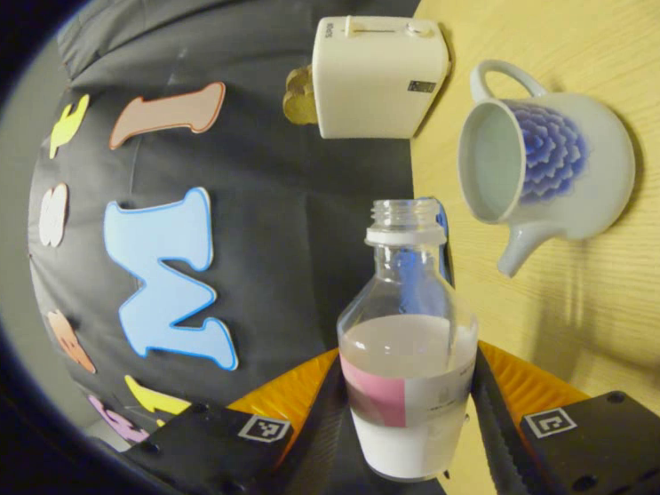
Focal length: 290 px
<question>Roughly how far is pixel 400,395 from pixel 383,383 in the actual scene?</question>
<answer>1.0 centimeters</answer>
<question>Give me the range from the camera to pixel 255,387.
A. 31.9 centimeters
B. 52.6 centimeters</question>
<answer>B.</answer>
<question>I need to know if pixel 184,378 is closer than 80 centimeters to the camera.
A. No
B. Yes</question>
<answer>B.</answer>
